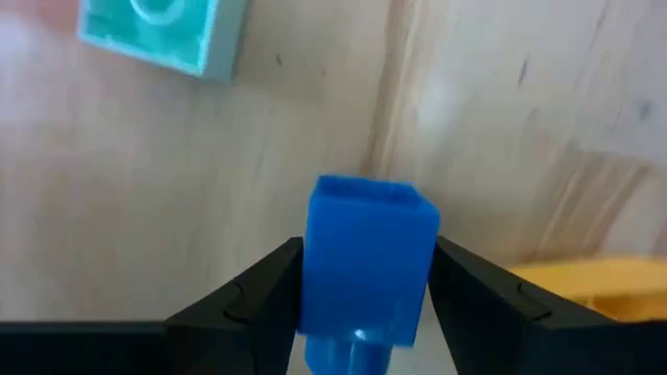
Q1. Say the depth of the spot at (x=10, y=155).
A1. 11.3 cm

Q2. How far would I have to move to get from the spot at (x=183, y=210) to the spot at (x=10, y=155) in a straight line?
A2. 6.1 cm

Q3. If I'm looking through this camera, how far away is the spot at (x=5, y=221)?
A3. 11.8 cm

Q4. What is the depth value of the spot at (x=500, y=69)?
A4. 10.4 cm

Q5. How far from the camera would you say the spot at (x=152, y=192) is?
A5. 11.5 cm

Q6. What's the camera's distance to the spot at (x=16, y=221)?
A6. 11.8 cm

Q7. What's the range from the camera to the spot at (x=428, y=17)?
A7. 10.1 cm

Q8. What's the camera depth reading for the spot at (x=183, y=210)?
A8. 11.6 cm

